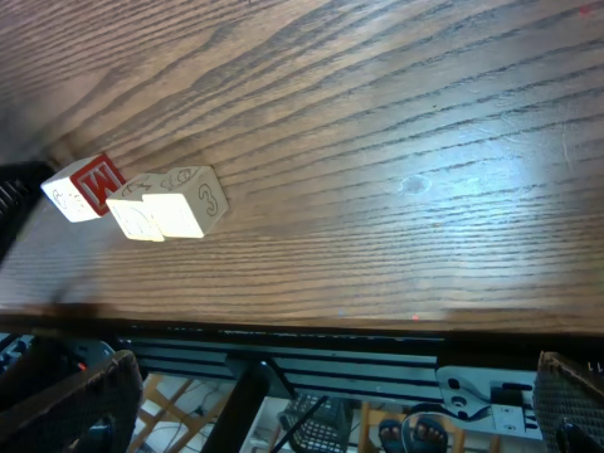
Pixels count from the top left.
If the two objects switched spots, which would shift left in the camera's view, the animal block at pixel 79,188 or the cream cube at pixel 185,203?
the cream cube

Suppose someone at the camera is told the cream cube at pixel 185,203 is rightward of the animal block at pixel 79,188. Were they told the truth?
yes

